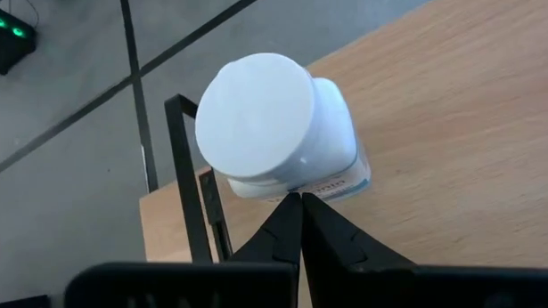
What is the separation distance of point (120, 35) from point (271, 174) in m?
1.924

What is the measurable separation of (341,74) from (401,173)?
0.062 m

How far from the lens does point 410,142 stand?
0.443ft

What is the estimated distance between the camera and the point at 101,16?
1799mm

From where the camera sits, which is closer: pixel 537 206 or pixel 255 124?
pixel 255 124

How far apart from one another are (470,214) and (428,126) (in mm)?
43

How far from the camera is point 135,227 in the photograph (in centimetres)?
122.9

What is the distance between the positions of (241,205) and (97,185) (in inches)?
59.05

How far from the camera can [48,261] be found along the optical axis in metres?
1.403

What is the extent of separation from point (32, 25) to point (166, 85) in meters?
1.479

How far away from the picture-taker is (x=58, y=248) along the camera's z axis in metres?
1.394

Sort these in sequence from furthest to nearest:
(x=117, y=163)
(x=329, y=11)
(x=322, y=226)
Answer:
(x=117, y=163), (x=329, y=11), (x=322, y=226)

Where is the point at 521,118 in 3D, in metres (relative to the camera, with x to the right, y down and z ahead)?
(0.104, -0.015, 0.120)

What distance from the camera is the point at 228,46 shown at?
52.44 inches

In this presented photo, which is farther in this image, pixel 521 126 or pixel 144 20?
pixel 144 20

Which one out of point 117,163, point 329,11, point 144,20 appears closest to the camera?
point 329,11

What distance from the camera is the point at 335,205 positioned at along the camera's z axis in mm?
141

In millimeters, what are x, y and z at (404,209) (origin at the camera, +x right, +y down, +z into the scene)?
(59, 25, 129)

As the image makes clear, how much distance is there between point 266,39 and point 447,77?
1222 mm

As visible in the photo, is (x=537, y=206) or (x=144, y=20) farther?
(x=144, y=20)

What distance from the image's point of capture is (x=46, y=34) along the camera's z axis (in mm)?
2021

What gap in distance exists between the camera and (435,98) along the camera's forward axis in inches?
5.33

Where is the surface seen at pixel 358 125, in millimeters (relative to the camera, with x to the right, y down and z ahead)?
(43, -15, 147)
